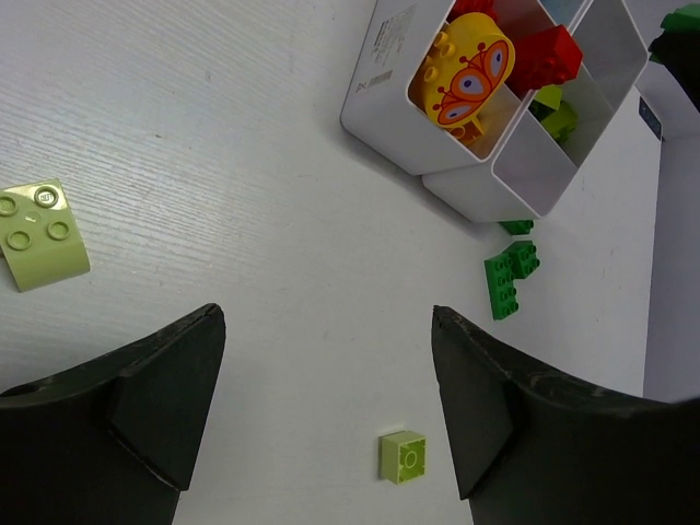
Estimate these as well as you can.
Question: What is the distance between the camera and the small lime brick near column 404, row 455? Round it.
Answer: That's 34 centimetres.

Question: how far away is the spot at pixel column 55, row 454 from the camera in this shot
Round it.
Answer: Looks like 6 centimetres.

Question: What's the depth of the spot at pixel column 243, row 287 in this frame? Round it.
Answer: 28 centimetres from the camera.

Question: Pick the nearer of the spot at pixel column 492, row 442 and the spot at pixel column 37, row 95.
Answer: The spot at pixel column 492, row 442, I think.

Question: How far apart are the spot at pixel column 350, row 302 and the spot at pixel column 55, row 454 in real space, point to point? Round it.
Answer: roughly 27 centimetres

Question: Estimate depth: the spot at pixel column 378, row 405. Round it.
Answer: Roughly 35 centimetres.

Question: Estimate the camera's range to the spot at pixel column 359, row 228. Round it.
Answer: It's roughly 34 centimetres from the lens.

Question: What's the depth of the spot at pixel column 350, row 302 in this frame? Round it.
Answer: That's 33 centimetres.

